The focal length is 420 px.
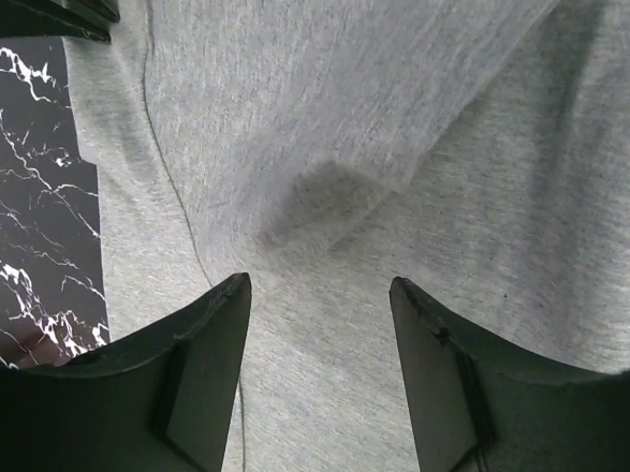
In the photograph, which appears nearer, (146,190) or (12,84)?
(146,190)

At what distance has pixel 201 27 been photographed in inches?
7.12

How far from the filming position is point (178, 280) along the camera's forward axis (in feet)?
0.800

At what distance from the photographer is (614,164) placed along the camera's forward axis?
0.113 m

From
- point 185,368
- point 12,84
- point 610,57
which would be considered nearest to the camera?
point 185,368

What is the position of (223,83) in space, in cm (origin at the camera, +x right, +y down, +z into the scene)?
(-4.0, -6.7, 18.4)

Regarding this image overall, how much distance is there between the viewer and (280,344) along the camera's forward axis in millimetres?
213

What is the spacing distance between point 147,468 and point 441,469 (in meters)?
0.062

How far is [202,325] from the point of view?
0.326 ft

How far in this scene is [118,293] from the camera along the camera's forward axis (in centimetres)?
27.8

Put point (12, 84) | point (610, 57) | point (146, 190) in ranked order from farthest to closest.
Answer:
point (12, 84)
point (146, 190)
point (610, 57)

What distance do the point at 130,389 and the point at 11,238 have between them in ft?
1.286

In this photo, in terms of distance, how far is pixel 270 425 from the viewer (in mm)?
236

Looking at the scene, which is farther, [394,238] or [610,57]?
[394,238]

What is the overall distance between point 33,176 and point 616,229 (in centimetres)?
36.2

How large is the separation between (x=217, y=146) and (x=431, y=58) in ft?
0.346

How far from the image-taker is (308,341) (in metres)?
0.202

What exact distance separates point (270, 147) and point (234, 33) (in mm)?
48

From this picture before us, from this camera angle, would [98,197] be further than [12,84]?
No

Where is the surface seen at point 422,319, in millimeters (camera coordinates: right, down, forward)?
(29, 22, 110)

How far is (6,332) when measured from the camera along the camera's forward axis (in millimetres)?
444

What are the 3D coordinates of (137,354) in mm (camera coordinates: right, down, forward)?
(-34, 23, 81)

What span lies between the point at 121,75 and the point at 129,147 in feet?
0.118
